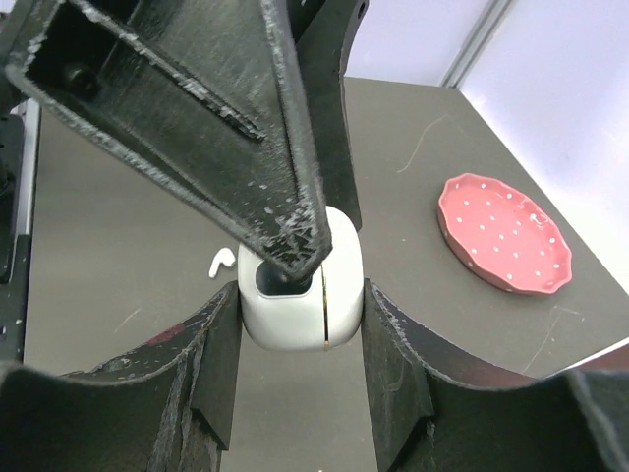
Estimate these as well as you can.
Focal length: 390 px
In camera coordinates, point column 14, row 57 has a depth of eighty-three millimetres.
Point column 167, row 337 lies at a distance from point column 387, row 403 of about fifty-six millimetres.
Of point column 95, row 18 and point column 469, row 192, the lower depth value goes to point column 95, row 18.
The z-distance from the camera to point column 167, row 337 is ninety-one millimetres.
